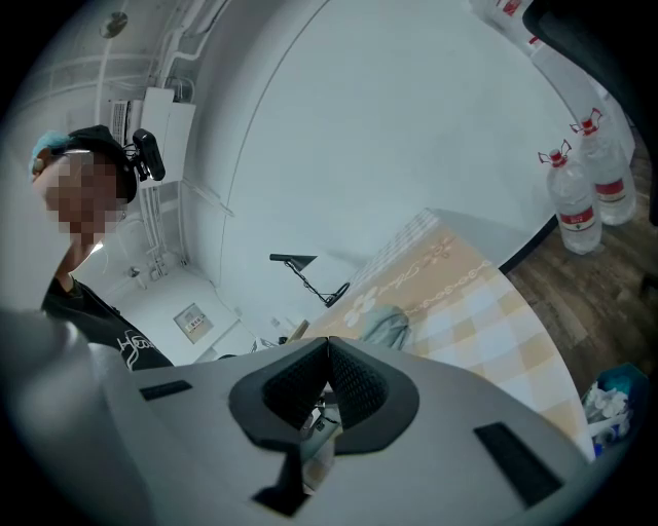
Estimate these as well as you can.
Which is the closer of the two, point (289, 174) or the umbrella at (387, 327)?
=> umbrella at (387, 327)
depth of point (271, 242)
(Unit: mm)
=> 1294
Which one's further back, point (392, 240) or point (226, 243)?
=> point (226, 243)
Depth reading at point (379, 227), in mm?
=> 902
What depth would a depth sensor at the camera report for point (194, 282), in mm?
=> 2067
